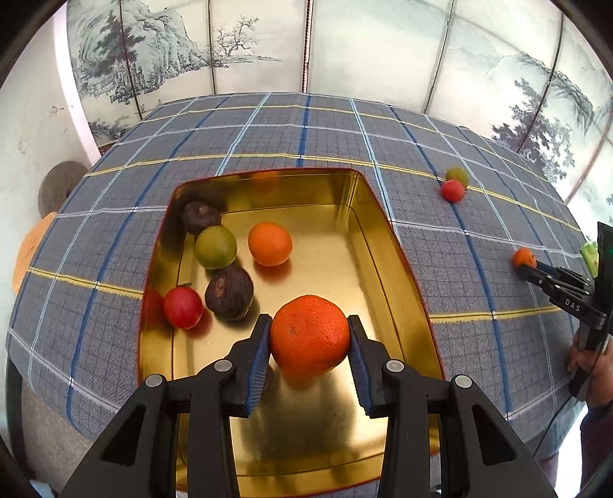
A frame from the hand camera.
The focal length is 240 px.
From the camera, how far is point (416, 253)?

0.22 m

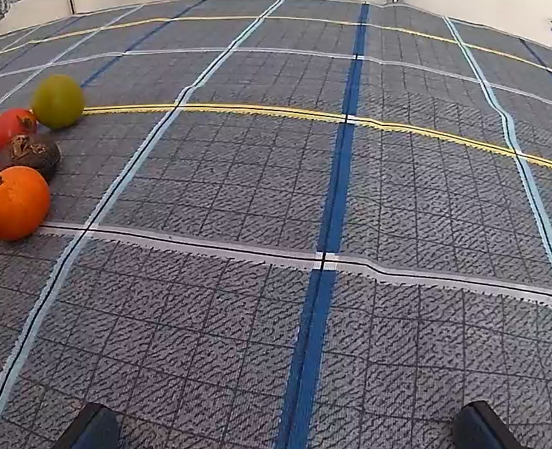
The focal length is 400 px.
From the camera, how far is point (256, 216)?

0.17 m

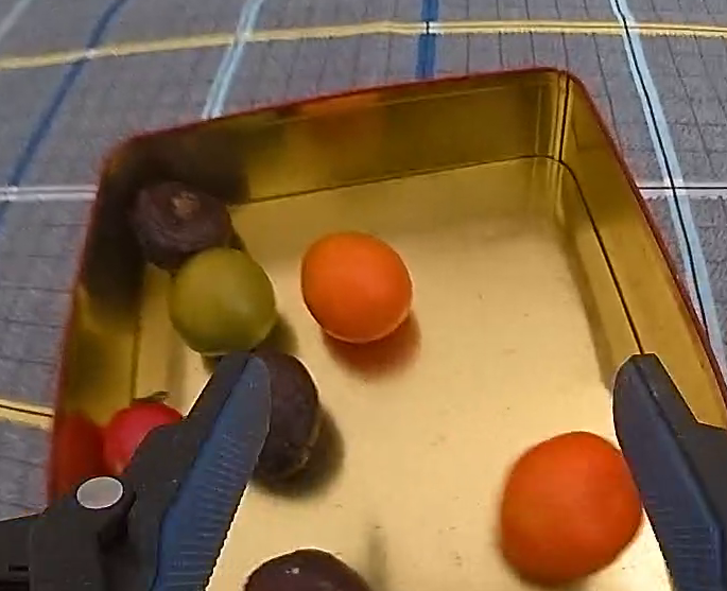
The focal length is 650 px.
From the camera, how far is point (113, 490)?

0.08 m

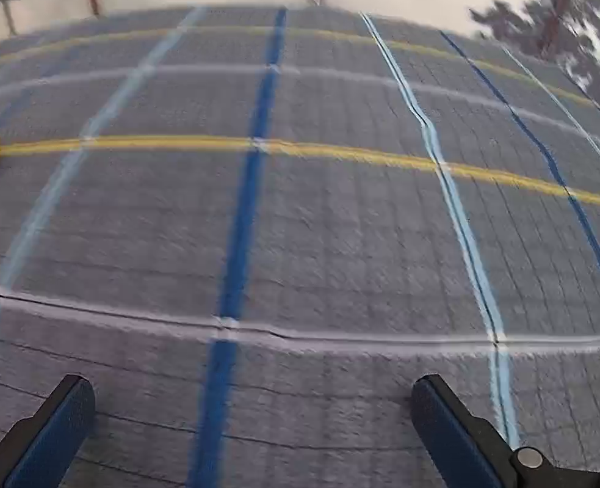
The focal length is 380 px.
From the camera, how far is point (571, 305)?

0.15 m

